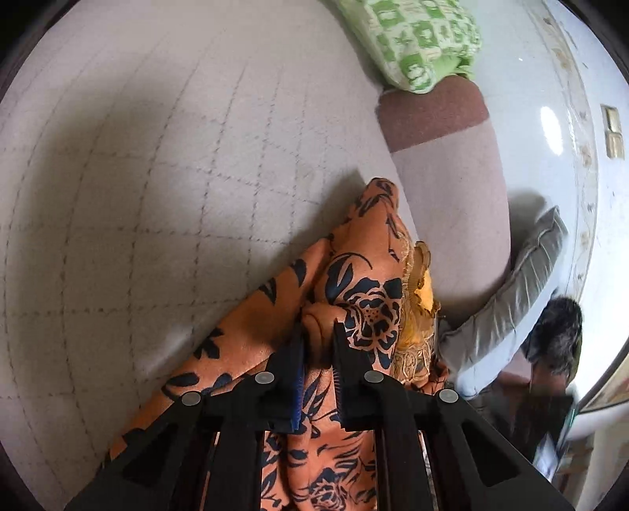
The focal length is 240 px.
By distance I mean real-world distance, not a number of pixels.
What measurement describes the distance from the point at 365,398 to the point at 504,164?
67.8 centimetres

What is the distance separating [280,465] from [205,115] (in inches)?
8.63

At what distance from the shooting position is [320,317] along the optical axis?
11.5 centimetres

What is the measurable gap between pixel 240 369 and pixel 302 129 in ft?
0.58

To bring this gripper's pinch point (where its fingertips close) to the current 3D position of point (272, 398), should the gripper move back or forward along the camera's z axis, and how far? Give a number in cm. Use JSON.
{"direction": "back", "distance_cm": 6.3}

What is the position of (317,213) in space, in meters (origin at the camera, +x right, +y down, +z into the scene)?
(0.001, -0.038, 0.185)

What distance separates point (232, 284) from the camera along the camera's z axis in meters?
0.12

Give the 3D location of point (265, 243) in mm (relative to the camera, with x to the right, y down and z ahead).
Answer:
(-31, -12, 144)

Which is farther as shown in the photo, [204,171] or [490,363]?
[490,363]

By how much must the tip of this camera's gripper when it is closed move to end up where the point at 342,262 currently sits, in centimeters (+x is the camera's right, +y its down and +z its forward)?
(1.6, -3.5, 1.5)

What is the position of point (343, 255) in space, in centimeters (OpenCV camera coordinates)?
(1.7, -0.5, 14.8)

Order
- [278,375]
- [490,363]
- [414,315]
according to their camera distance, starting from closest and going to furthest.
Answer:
[278,375], [414,315], [490,363]

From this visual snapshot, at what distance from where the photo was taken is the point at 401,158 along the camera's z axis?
315mm

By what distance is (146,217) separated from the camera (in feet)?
0.29

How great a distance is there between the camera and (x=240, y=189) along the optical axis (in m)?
0.13

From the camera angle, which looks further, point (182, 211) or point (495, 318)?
point (495, 318)

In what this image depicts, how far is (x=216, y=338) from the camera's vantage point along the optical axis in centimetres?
10.5

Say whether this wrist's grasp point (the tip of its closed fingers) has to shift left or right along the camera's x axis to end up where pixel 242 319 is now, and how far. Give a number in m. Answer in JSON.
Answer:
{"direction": "left", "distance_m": 0.036}

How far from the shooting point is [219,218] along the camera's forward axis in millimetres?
121

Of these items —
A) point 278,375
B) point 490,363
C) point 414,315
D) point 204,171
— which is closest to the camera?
point 278,375

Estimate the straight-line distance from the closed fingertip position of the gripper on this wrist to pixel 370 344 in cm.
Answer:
3.8

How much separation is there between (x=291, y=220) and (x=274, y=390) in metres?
0.12

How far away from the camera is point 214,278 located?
0.378 ft

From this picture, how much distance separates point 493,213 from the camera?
36.1cm

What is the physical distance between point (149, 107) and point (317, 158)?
0.14m

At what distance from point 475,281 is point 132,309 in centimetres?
51.7

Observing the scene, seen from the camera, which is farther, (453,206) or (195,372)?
(453,206)
